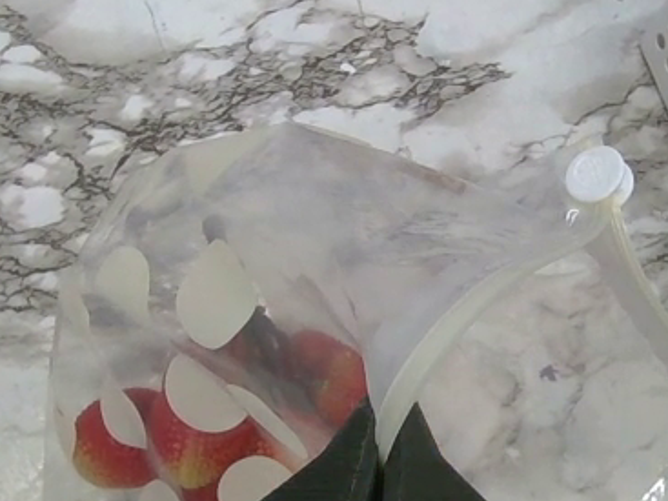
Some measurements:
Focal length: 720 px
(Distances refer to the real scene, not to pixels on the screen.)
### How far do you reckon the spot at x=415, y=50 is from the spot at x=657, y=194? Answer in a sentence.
The spot at x=415, y=50 and the spot at x=657, y=194 sit about 15.9 centimeters from each other.

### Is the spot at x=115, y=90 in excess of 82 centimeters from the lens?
no

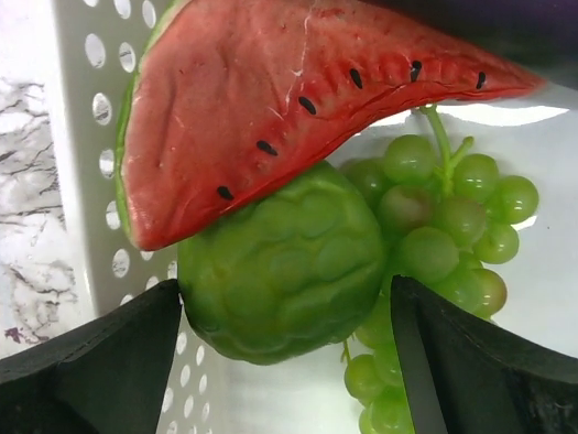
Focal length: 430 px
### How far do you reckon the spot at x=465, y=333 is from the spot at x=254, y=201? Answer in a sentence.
The spot at x=465, y=333 and the spot at x=254, y=201 sit about 6.6 centimeters from each other.

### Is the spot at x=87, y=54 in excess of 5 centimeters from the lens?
yes

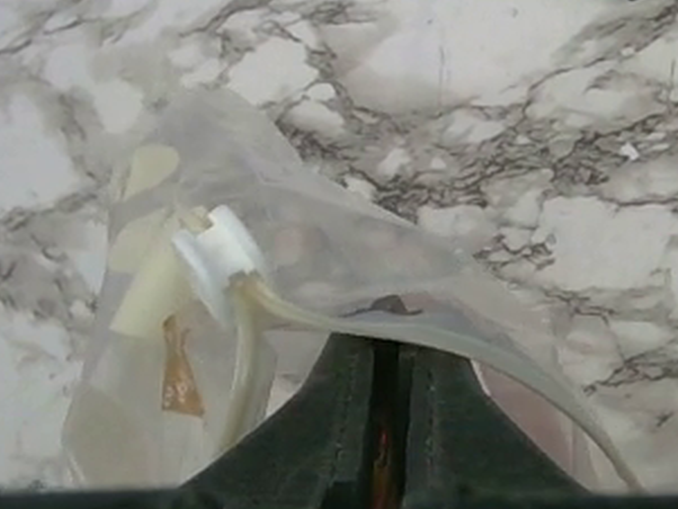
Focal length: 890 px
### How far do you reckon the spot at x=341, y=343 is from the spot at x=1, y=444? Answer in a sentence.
The spot at x=341, y=343 and the spot at x=1, y=444 sit about 41.8 centimeters from each other.

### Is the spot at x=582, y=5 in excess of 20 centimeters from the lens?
yes

